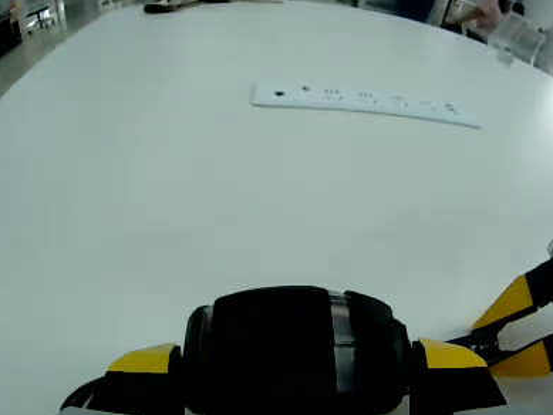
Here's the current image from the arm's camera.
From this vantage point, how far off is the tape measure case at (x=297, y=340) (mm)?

73 mm.

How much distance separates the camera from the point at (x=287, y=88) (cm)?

33.2 cm.

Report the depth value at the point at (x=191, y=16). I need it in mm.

543 mm.

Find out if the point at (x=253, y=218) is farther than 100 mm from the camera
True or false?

True.

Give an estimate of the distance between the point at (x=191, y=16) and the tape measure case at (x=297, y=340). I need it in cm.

67.6 cm.

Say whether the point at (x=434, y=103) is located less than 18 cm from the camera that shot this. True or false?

False.

